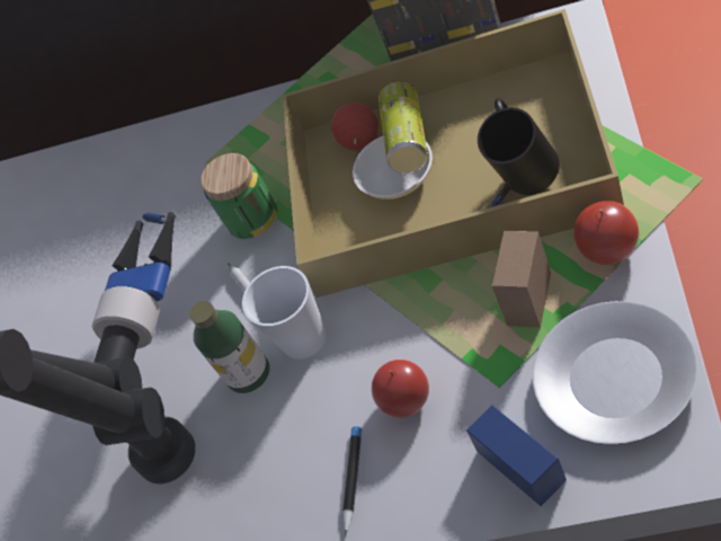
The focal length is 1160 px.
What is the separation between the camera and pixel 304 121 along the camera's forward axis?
1.64 metres

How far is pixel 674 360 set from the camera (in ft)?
4.16

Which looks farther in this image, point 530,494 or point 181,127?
point 181,127

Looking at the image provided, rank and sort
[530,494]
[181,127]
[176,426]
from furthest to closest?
1. [181,127]
2. [176,426]
3. [530,494]

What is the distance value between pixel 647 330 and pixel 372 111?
0.50m

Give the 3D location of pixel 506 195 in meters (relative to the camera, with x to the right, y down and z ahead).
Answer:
(0.186, -0.096, 1.476)

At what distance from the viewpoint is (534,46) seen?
5.159ft

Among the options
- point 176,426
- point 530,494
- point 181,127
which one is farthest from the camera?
point 181,127

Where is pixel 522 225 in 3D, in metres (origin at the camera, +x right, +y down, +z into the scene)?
(0.197, -0.054, 1.405)

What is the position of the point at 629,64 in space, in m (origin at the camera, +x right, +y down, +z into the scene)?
(0.579, -0.443, 2.490)

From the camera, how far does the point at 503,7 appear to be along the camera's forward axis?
181.0 cm

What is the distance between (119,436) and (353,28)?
0.81 m

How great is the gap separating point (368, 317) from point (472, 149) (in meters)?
0.28

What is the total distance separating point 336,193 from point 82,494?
1.675 ft

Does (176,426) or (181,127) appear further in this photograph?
(181,127)

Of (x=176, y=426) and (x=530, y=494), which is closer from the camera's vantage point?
(x=530, y=494)

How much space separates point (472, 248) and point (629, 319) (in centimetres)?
22.1

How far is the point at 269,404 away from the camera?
4.630 ft

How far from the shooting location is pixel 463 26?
5.194 ft

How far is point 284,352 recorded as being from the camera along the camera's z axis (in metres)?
1.43

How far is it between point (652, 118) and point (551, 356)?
3.984 feet

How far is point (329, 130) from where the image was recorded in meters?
1.64

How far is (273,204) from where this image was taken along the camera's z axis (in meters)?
1.56
